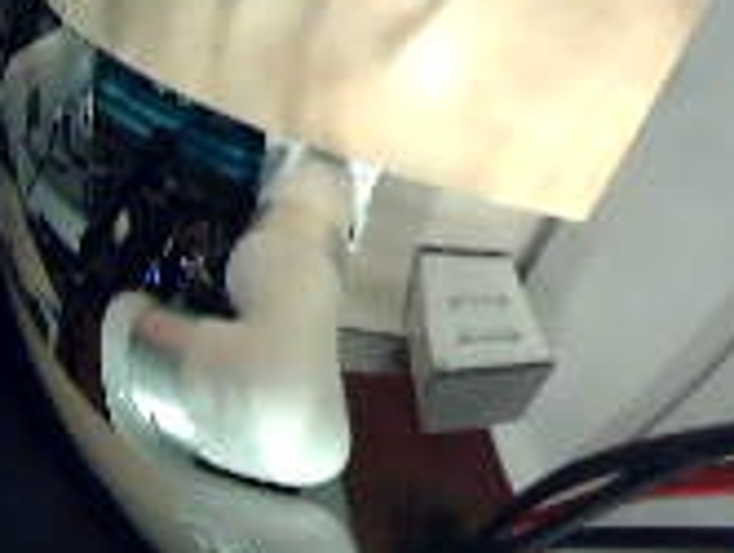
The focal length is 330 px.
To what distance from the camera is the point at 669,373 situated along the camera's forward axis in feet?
2.10

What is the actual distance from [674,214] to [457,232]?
2.757 ft

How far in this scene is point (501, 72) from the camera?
27.2 centimetres

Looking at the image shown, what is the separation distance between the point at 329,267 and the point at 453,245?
1.16m

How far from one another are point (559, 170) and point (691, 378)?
0.68 meters

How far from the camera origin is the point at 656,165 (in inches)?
25.07

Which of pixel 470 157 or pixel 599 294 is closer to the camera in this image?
pixel 470 157

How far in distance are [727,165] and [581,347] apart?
29.48 inches

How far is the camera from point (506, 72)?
10.68 inches

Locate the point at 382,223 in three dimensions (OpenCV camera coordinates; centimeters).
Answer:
(5.7, -19.5, 134.5)

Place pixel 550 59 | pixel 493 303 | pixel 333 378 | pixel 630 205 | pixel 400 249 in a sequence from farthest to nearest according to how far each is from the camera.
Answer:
pixel 400 249
pixel 493 303
pixel 630 205
pixel 550 59
pixel 333 378

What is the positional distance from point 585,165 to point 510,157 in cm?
10.5

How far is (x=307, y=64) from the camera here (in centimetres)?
30.4

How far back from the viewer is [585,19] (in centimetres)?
21.0

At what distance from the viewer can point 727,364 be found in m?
0.47

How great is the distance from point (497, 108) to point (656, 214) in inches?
27.83

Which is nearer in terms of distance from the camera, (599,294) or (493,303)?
(599,294)

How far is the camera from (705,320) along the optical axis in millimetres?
530

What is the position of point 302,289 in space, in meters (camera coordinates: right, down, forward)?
(-0.044, 0.011, 0.261)

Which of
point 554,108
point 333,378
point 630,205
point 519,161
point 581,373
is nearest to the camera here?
point 333,378

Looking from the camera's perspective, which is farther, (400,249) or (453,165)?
(400,249)

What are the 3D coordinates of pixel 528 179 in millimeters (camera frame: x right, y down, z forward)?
(182, -108, 358)

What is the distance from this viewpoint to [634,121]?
11.00 inches
